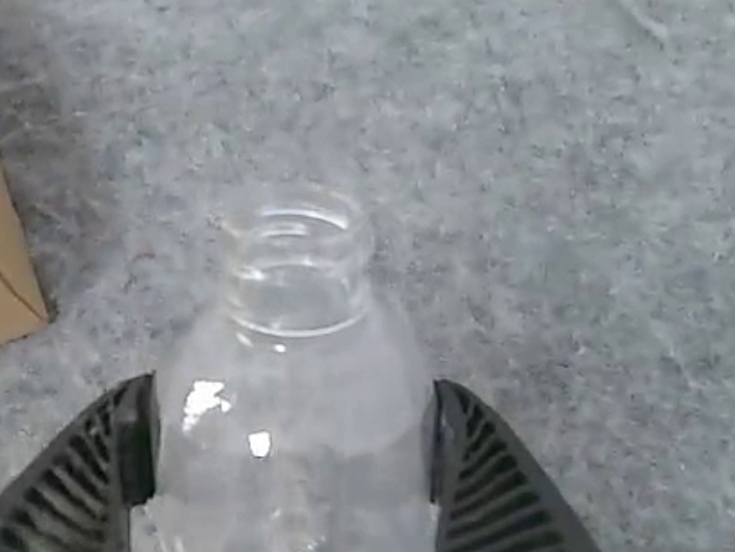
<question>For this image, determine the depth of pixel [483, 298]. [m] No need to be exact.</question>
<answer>0.26m</answer>
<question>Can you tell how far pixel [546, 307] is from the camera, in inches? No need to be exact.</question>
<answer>10in</answer>
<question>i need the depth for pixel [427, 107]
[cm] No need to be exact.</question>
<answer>29cm</answer>
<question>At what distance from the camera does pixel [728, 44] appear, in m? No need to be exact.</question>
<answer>0.30m</answer>
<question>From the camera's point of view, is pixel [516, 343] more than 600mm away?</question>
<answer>No</answer>
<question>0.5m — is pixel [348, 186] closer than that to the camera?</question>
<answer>Yes</answer>
